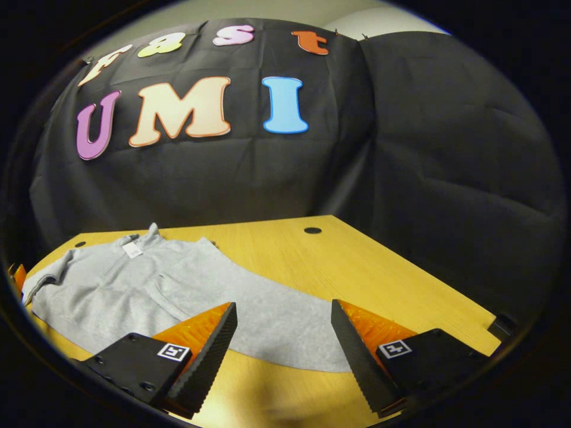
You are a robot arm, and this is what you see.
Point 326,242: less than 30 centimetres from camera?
No.
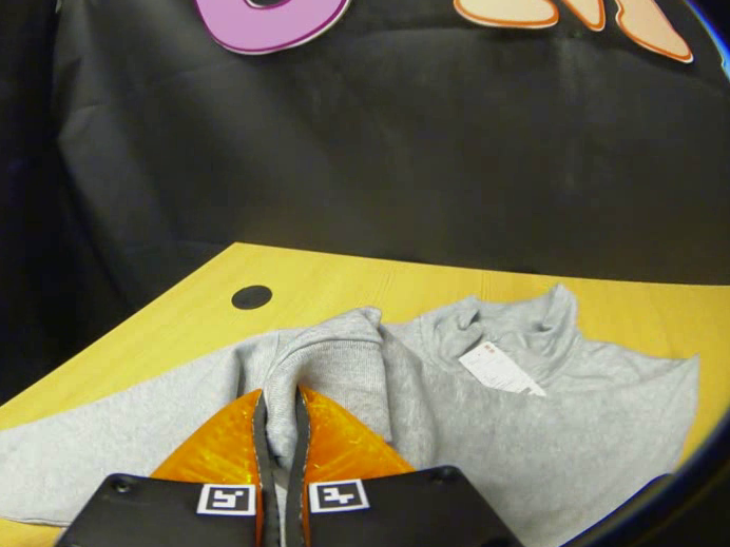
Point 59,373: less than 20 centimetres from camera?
No.
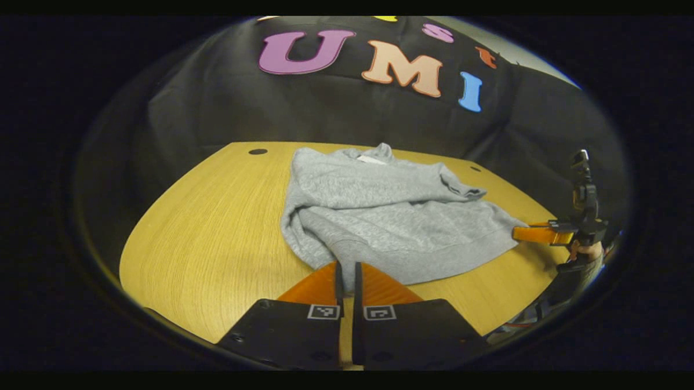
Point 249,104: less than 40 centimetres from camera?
No.
